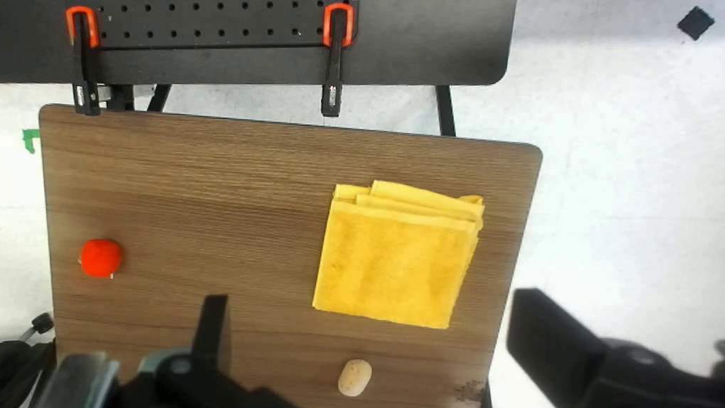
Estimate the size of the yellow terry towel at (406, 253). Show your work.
Real size: about 18.8 cm
Edges: (324, 240), (468, 264)
Apparent size = sqrt((468 - 324)^2 + (264 - 240)^2) = 146 px
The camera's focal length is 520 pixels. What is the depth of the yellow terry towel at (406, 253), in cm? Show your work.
Distance = focal length * real size / apparent size = 520 * 18.8 / 146 = 67.0 cm
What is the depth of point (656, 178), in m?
1.294
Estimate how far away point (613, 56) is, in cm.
120.7
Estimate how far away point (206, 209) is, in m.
0.690
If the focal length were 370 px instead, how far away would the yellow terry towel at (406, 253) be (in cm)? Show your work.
Distance = focal length * real size / apparent size = 370 * 18.8 / 146 = 47.6 cm
